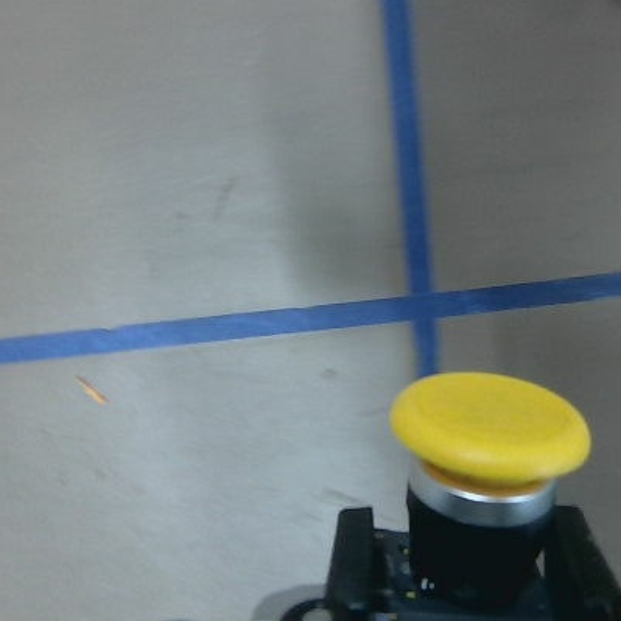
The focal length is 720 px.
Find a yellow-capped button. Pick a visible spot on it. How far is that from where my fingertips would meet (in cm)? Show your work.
Where the fingertips would meet: pixel (456, 550), depth ≈ 16.0 cm
Yellow-capped button: pixel (498, 430), depth ≈ 14.1 cm
Ahead = object depth − fingertip depth = 14.1 − 16.0 = -1.9 cm
Right of the fingertips ≈ 0.7 cm
Down from the fingertips ≈ -3.1 cm
Distance = √(ahead² + right² + down²) = √((-1.9)² + 0.7² + (-3.1)²) = 3.7 cm
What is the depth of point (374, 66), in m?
0.268
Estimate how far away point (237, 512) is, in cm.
28.9
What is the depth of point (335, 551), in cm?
13.7
